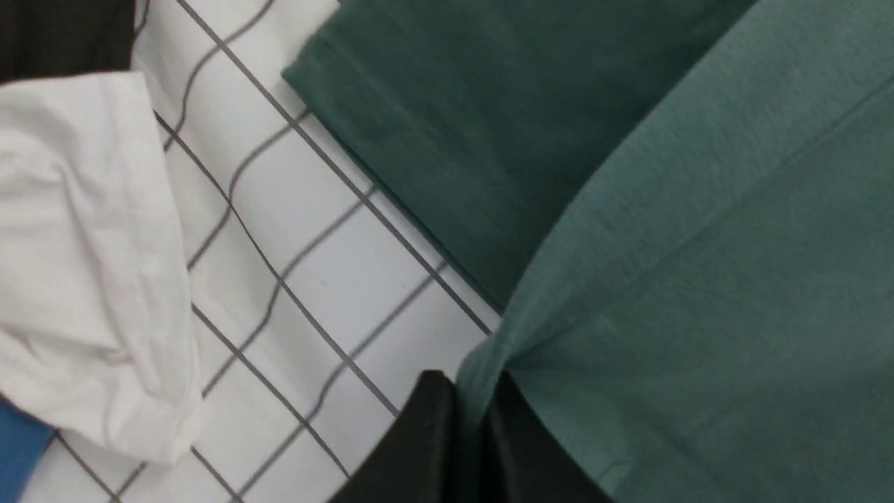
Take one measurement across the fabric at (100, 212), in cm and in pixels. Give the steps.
Actual size ≈ 15.1 cm
Opposite edges: (100, 75), (100, 444)
Size in the image = 444 - 75 = 369 px
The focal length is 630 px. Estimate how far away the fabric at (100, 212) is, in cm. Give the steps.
Depth = focal length · actual size / size in the image = 630 · 15.1 / 369 = 25.8 cm
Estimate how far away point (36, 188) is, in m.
0.246
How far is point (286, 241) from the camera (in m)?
0.260
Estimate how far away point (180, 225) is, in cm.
26.6
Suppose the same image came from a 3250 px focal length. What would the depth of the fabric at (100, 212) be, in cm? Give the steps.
Depth = focal length · actual size / size in the image = 3250 · 15.1 / 369 = 133.0 cm
